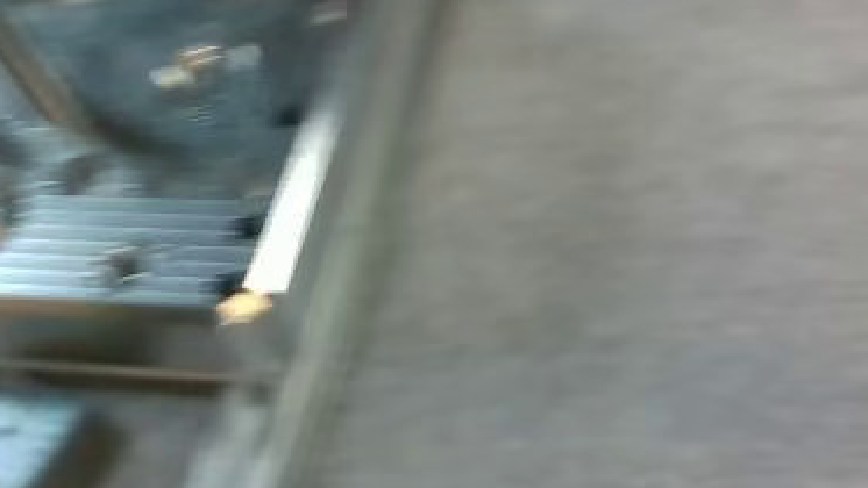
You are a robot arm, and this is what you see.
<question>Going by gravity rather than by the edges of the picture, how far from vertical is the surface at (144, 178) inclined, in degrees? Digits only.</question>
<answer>90</answer>
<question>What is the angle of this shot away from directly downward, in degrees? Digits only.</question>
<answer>42</answer>
